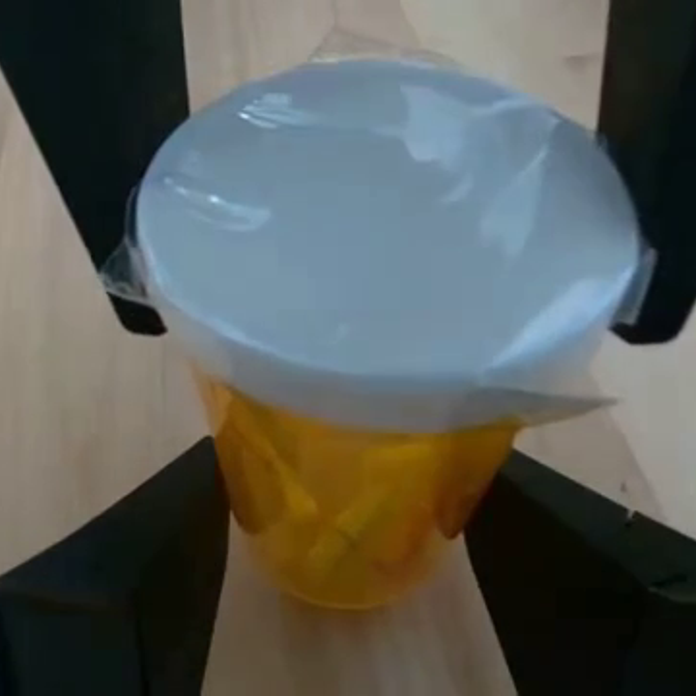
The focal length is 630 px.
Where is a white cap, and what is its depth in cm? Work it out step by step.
Location: (385, 223)
Edge pixels: (138, 209), (630, 280)
Apparent span = sqrt((630 - 138)**2 + (280 - 209)**2) = 497 px
Actual span ~ 4.3 cm
Distance = focal length * actual span / apparent span = 630 * 4.3 / 497 = 5.5 cm
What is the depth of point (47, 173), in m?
0.18
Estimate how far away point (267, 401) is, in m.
0.05
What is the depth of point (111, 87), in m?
0.06
